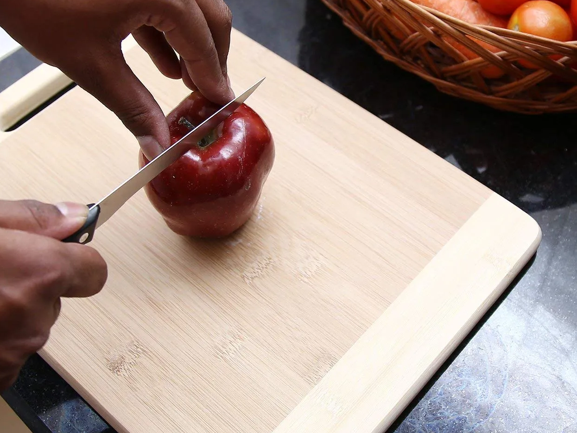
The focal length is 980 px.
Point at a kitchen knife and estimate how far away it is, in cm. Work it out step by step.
Location: (153, 170)
Endpoints: (62, 241), (264, 79)
Size in pixels = sqrt((264 - 62)^2 + (241 - 79)^2) = 259 px
Physical size: about 15.8 cm
Depth = focal length * physical size / size in pixels = 980 * 15.8 / 259 = 59.8 cm
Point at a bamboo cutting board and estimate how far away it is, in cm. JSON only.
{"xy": [262, 295], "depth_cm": 64.4}
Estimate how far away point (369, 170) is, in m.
0.687
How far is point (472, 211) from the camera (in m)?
0.666
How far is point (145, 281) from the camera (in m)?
0.655
